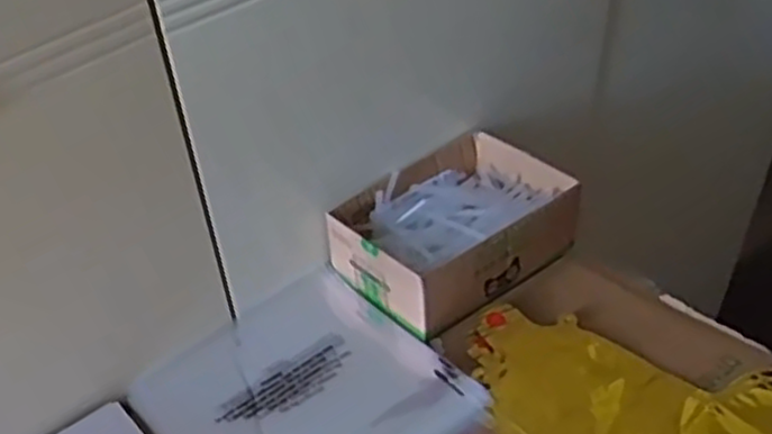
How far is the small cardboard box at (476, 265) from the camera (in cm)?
69.7
